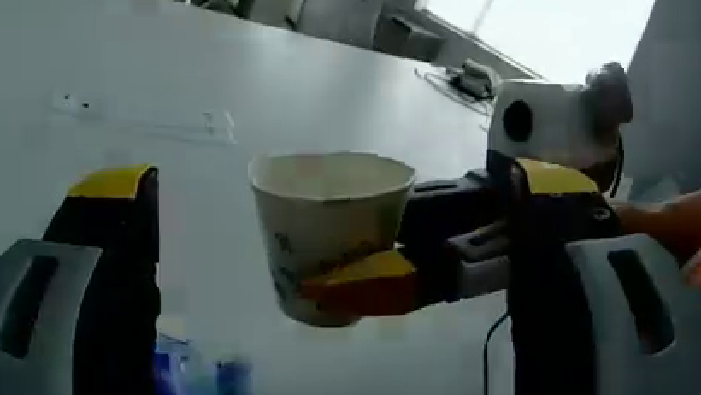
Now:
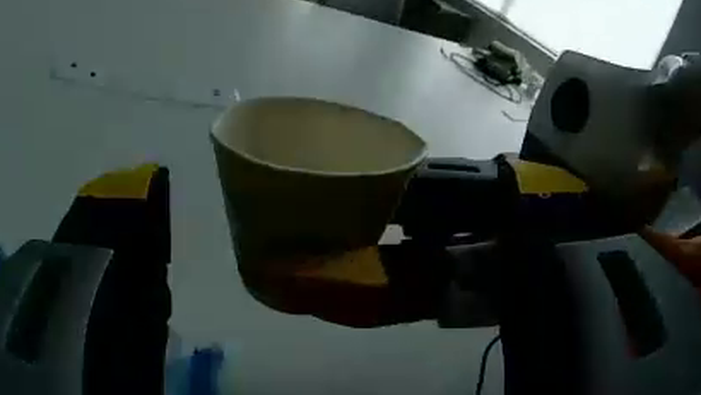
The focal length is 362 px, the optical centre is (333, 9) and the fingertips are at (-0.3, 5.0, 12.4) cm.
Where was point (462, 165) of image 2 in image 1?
[443, 184]
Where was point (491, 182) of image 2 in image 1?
[474, 193]
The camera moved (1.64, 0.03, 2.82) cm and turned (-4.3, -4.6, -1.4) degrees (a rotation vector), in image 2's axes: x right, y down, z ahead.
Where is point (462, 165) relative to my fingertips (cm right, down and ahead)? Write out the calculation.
Same point in image 1: (443, 184)
Lens distortion: too large to triangulate
Depth ≈ 16.4 cm
Right of the camera ≈ 6.6 cm
Down from the camera ≈ 7.9 cm
Offset = (right, down, depth) - fingertips = (6.6, 7.9, 16.4) - (-0.3, 5.0, 12.4) = (6.9, 2.9, 4.0) cm
Would closing now pinch that exact spot? no
